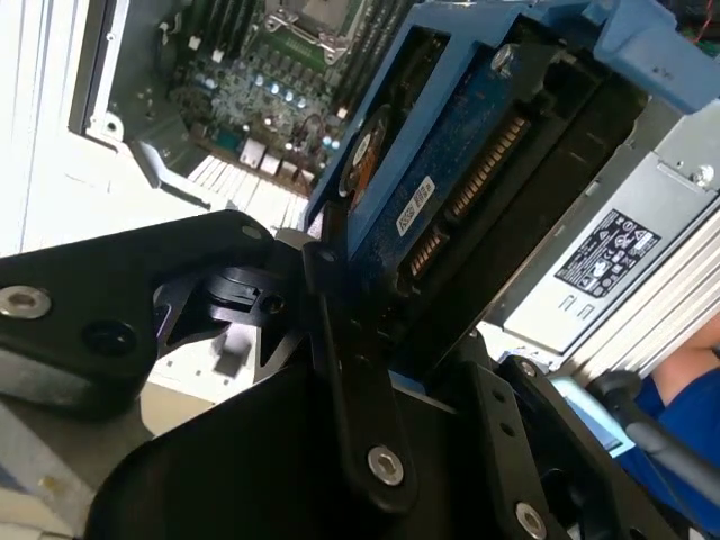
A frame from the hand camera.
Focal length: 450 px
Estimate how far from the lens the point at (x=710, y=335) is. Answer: 73.1cm
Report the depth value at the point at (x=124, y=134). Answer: 28.7cm
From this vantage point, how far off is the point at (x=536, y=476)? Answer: 8.1cm
